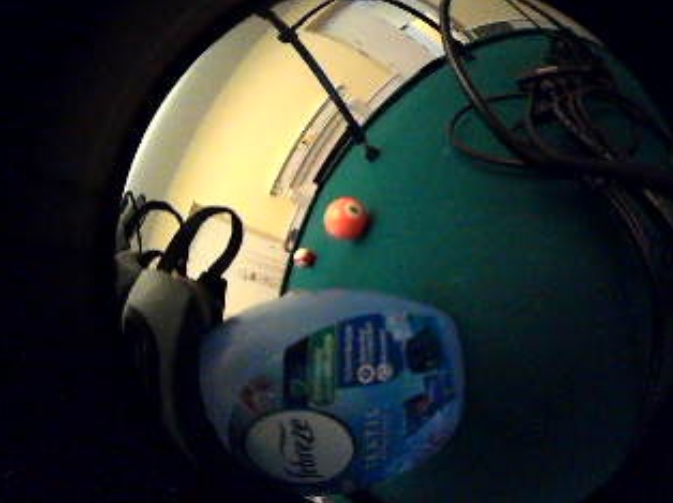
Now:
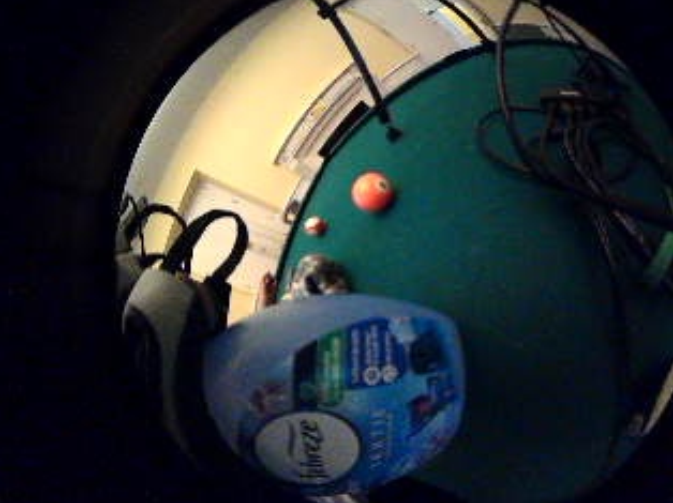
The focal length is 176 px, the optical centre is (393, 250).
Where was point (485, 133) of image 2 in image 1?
[462, 132]
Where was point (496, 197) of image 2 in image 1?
[481, 204]
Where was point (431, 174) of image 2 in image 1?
[408, 189]
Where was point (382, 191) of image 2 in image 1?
[354, 216]
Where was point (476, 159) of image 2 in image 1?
[455, 162]
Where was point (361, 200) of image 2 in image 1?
[333, 228]
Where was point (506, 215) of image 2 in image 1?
[496, 224]
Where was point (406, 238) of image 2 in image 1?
[382, 267]
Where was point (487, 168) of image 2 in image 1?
[467, 170]
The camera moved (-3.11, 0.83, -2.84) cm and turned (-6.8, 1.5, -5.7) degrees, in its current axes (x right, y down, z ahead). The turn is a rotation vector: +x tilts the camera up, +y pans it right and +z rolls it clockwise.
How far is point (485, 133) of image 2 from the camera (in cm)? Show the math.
Same point in image 1: (462, 132)
Lens distortion: too large to triangulate
Depth: about 17.4 cm
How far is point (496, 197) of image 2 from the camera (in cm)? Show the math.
Same point in image 1: (481, 204)
Lens distortion: too large to triangulate
Depth: about 14.1 cm
